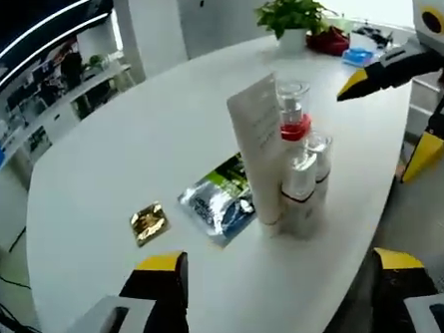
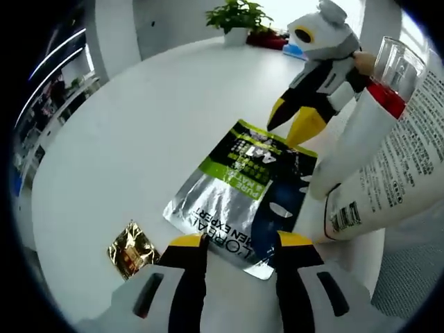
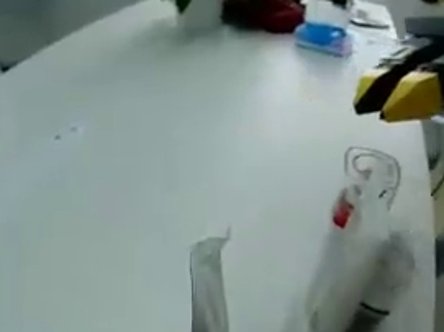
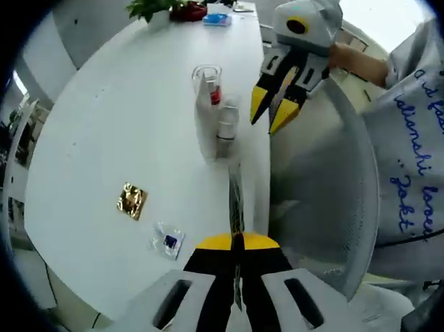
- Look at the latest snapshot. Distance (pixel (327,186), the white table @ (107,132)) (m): 0.53
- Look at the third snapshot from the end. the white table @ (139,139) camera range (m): 0.19
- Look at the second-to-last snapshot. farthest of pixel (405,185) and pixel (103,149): pixel (103,149)
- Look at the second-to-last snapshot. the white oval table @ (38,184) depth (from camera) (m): 0.47
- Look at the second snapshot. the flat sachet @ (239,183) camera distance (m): 0.15
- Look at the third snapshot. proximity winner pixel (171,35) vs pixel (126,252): pixel (126,252)
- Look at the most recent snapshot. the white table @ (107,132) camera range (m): 0.34
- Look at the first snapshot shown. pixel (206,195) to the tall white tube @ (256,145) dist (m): 0.19
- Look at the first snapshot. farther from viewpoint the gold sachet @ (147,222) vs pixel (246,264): gold sachet @ (147,222)
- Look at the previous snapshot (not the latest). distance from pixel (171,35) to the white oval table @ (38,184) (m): 0.68
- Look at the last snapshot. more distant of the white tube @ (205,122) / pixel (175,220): pixel (175,220)
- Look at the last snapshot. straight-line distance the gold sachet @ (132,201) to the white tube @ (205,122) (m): 0.24
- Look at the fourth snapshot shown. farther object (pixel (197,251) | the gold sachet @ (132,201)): gold sachet @ (132,201)
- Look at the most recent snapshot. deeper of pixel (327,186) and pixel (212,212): pixel (212,212)
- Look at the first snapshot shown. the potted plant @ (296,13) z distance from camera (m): 0.71
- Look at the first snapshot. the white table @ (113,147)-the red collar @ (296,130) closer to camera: red collar
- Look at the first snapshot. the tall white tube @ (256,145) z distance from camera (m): 0.16
